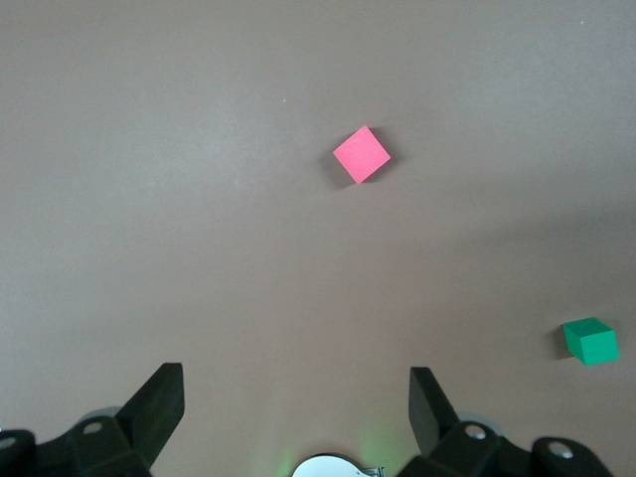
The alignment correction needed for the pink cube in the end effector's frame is 6.7 centimeters right and 15.4 centimeters up.
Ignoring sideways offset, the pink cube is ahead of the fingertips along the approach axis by 40.0 centimeters.
